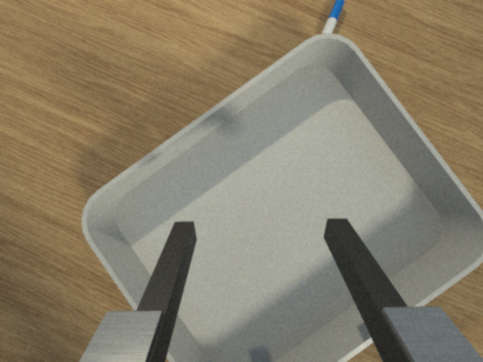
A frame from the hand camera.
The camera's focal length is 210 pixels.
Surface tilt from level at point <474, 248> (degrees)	90
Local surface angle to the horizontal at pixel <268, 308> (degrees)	0
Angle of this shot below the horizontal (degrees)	88
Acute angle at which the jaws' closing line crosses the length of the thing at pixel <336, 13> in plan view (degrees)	66
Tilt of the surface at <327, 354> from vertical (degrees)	0
